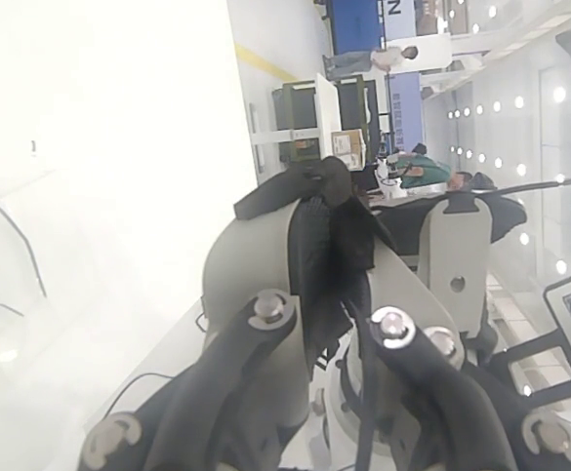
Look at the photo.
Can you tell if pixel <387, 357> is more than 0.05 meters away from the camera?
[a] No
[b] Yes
[b] Yes
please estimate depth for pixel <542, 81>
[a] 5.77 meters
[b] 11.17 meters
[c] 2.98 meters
[a] 5.77 meters
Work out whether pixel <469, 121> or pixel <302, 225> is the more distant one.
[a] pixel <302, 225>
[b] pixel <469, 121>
[b] pixel <469, 121>
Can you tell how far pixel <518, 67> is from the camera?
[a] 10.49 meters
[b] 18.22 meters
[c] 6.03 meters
[c] 6.03 meters
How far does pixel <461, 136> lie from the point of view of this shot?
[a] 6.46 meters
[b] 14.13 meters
[a] 6.46 meters
